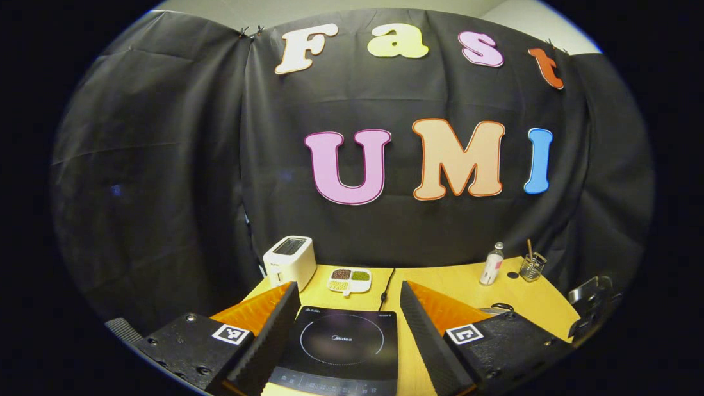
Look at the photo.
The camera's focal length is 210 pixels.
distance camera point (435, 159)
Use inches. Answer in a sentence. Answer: It's 24.1 inches away.
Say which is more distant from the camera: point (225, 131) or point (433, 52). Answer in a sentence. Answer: Point (225, 131) is the more distant one.
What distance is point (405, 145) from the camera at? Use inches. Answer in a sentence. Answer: The depth is 24.9 inches.
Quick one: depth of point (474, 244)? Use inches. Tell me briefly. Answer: 27.0 inches or so.
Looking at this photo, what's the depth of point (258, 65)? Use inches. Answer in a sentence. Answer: The camera is 25.8 inches from point (258, 65).
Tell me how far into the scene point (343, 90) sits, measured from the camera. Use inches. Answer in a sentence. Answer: It's roughly 24.8 inches from the lens.
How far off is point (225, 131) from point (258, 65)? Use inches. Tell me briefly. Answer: Somewhere around 14.9 inches.
